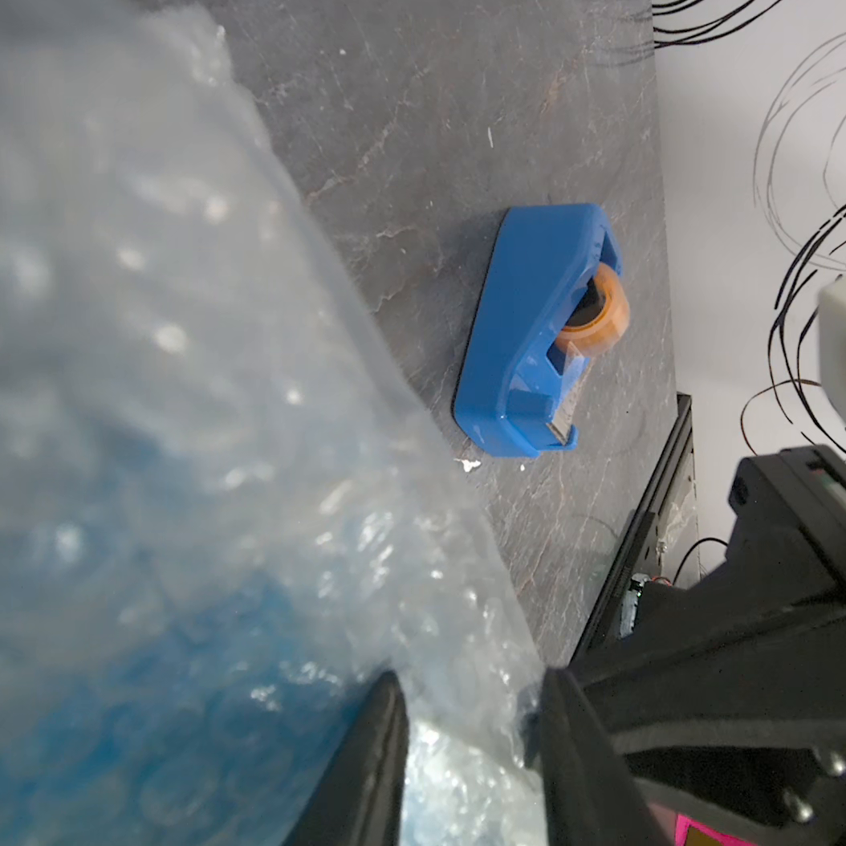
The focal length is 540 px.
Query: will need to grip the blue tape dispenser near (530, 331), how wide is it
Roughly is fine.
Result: About 7 centimeters, judging by the image.
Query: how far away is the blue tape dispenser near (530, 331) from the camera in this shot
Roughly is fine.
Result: About 24 centimeters.
